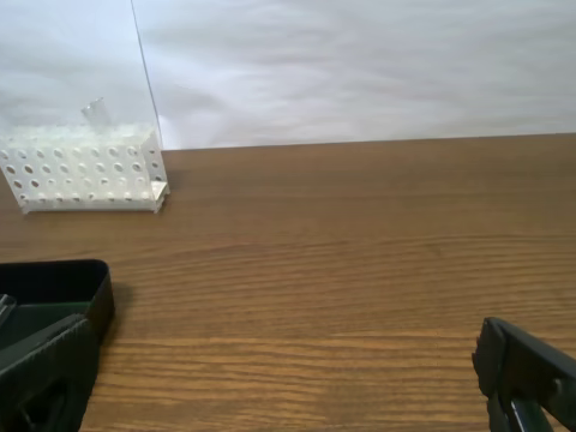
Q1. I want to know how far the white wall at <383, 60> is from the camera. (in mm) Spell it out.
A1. Five hundred sixty-five millimetres

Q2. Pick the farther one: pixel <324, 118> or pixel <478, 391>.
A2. Pixel <324, 118>

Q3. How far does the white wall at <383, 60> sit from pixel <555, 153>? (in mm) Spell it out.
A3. Two hundred seventy-seven millimetres

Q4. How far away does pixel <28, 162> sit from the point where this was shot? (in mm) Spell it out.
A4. Four hundred forty-nine millimetres

